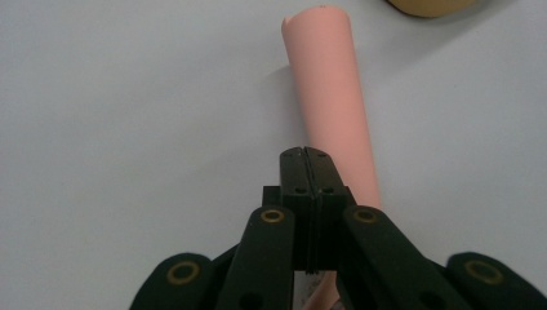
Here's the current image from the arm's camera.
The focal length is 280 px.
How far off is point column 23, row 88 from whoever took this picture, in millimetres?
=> 153
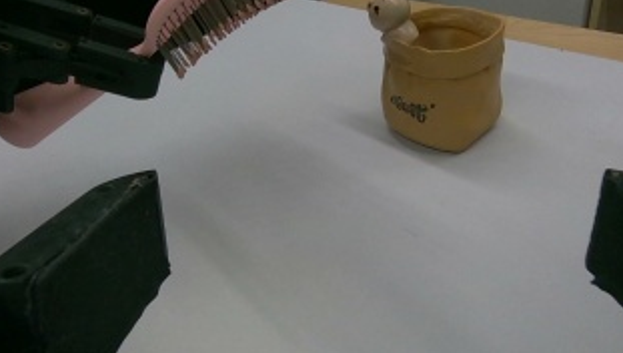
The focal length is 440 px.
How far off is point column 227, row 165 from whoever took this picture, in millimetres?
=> 340
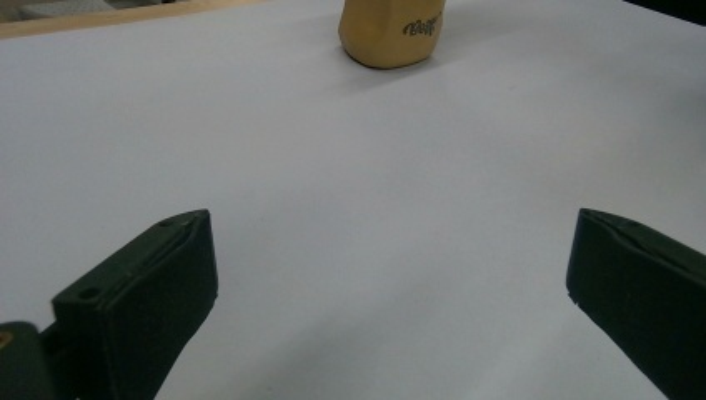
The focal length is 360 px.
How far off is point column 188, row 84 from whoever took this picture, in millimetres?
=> 256
